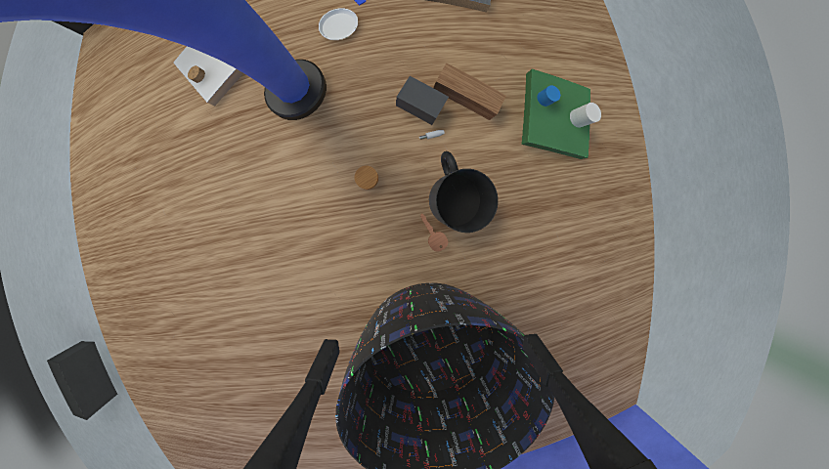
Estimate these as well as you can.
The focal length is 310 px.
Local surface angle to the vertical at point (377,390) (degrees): 8
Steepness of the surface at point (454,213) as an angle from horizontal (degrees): 0
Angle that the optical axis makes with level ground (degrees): 82
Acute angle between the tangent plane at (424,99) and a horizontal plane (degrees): 0
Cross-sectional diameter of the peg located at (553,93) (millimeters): 24
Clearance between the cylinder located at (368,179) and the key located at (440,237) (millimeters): 73
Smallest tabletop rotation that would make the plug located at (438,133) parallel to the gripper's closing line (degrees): 16
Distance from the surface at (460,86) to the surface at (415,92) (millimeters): 62
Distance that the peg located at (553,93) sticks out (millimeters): 29
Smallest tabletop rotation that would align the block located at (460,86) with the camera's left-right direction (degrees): 26
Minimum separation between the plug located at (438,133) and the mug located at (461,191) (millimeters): 36
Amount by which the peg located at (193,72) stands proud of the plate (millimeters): 18
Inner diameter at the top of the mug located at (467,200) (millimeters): 73
